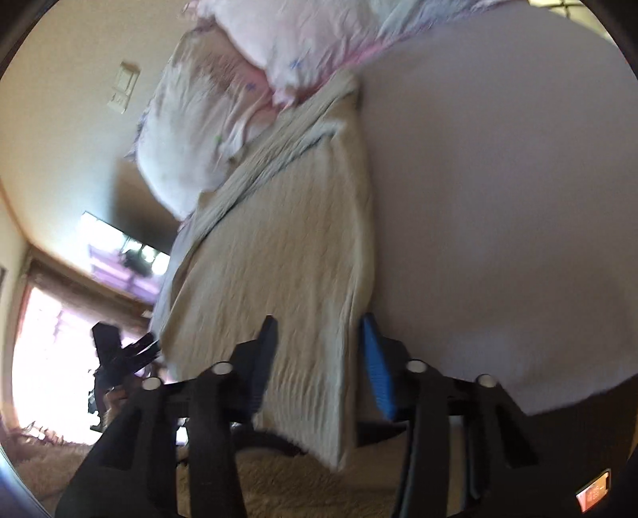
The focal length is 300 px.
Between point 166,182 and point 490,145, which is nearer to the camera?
point 490,145

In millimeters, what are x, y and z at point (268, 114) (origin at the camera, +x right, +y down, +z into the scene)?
(-102, -280, 432)

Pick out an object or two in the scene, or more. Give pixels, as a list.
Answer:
- bright window (52, 351)

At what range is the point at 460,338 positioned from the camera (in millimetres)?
115

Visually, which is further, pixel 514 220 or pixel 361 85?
pixel 361 85

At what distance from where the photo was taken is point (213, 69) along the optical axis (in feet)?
1.319

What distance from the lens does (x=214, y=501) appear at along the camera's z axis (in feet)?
0.108

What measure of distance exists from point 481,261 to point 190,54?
606mm

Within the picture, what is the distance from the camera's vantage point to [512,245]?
4.41 inches

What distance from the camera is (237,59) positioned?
393 mm

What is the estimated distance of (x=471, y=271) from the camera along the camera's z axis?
12.4 cm

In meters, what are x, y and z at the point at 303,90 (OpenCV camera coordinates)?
(-0.038, -0.298, 0.389)

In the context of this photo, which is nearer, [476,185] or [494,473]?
[494,473]

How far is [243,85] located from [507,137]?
47.0cm

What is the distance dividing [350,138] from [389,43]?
0.226m

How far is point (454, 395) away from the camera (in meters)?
0.062

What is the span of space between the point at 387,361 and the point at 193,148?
639mm

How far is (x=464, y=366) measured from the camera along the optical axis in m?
0.110
